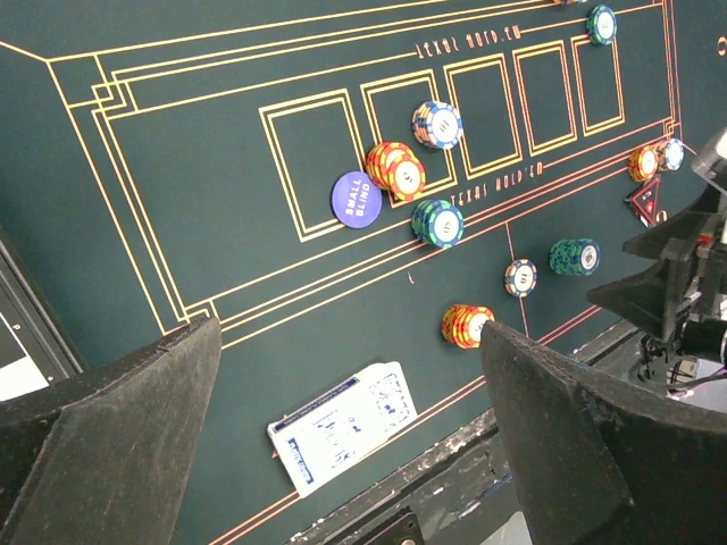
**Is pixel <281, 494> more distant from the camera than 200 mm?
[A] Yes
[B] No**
[A] Yes

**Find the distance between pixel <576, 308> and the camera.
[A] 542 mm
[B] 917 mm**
[A] 542 mm

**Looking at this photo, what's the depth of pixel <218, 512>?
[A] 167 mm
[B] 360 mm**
[B] 360 mm

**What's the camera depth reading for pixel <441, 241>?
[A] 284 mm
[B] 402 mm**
[B] 402 mm

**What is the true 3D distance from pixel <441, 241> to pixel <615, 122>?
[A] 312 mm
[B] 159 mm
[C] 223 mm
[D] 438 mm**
[A] 312 mm

